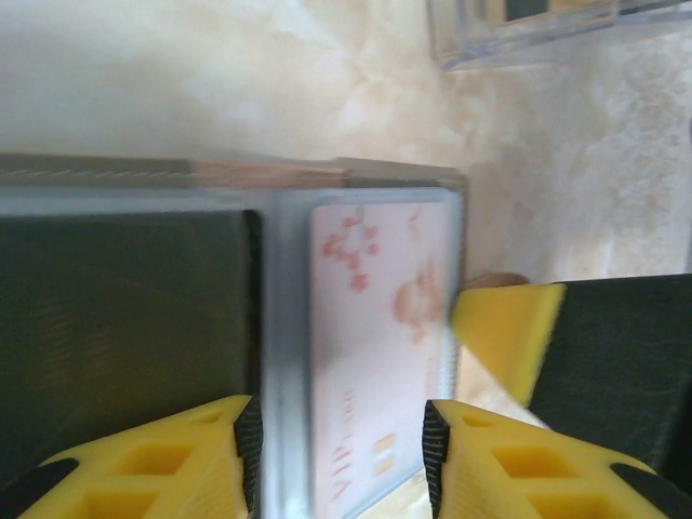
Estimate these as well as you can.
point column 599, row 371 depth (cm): 10.7
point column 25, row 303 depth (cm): 6.7
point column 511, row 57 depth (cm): 16.5
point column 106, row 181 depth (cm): 7.9
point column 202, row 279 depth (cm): 8.6
